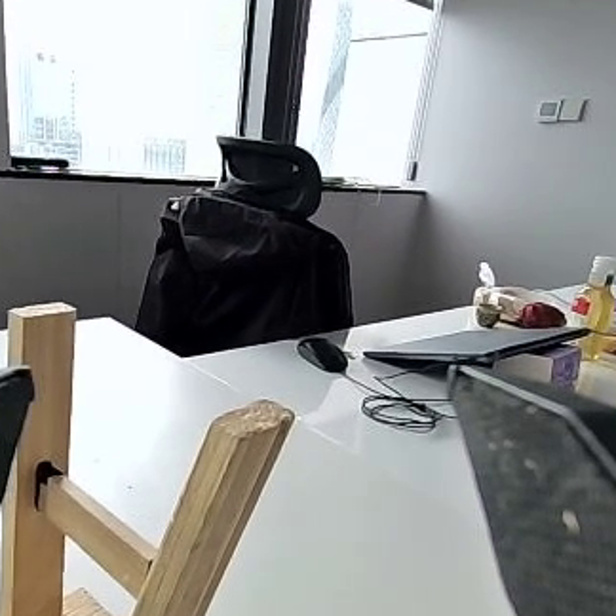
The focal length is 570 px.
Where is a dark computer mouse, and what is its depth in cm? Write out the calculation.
Pixel: (316, 350)
Endpoints: (300, 342), (346, 365)
Apparent size = √((346 - 300)² + (365 - 342)²) = 51 px
True size ≈ 9.0 cm
Distance = focal length × true size / apparent size = 570 × 9.0 / 51 = 100.6 cm
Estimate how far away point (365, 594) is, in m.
0.467
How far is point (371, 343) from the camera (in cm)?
108.6
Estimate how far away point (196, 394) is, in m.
0.804
